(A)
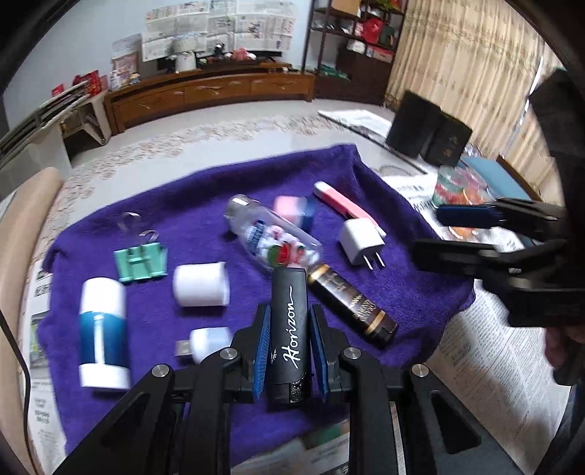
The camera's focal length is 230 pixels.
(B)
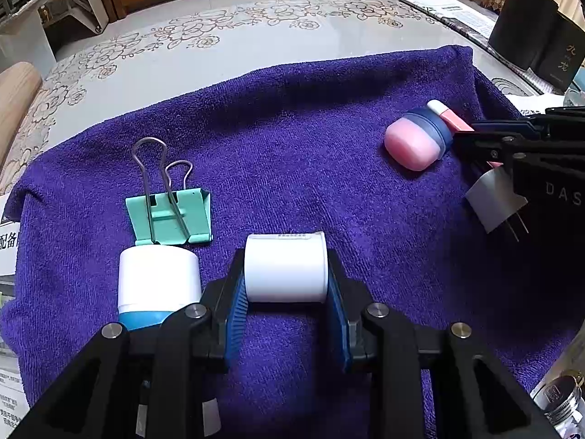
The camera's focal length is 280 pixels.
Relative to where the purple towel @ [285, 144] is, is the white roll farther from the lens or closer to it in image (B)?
closer
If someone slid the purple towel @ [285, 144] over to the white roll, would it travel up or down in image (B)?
down
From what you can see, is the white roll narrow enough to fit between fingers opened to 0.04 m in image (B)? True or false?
true
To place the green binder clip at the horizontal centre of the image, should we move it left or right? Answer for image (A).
right
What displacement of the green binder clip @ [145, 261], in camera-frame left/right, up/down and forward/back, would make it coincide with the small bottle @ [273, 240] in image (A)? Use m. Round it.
0.10 m right, 0.01 m up and 0.00 m forward
